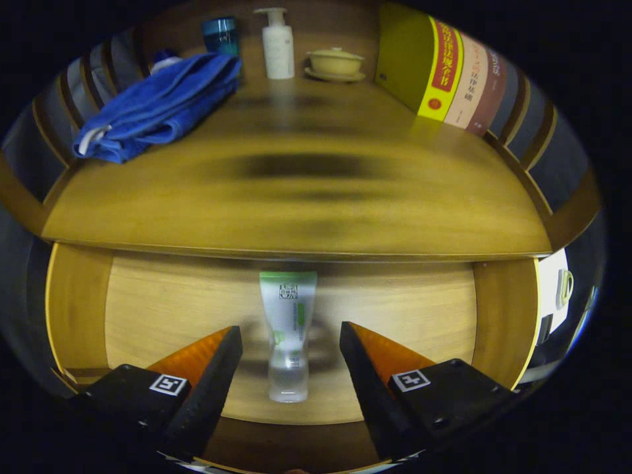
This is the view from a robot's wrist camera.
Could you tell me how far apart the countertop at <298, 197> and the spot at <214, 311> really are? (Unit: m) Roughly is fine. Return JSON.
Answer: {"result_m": 0.16}
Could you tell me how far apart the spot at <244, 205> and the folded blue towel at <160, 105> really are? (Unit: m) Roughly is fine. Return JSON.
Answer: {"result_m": 0.14}
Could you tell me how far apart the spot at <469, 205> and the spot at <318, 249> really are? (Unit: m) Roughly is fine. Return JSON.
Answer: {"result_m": 0.12}
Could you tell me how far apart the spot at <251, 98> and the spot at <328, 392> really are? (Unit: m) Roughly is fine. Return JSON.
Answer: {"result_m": 0.37}
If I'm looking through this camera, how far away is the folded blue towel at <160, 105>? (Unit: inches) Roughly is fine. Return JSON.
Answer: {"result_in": 4}
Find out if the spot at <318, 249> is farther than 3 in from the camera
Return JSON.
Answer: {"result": true}
